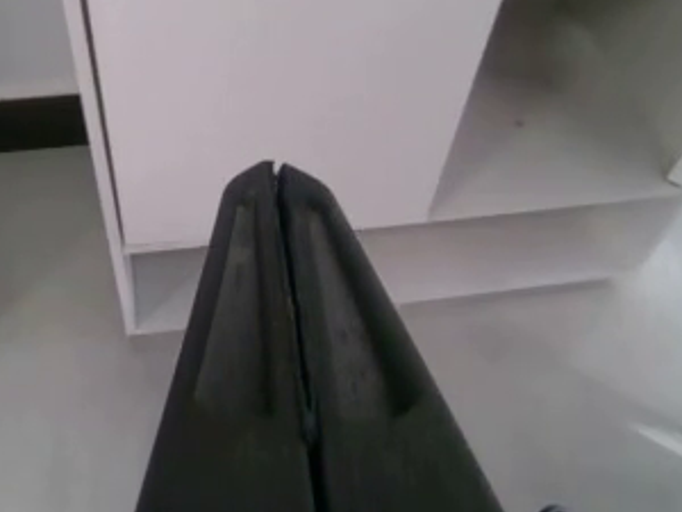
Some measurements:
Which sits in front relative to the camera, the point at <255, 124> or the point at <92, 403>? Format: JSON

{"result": "point at <255, 124>"}

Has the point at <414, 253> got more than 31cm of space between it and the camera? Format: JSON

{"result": true}

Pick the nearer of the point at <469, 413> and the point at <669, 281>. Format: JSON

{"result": "point at <469, 413>"}

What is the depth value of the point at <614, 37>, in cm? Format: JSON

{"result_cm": 66.0}

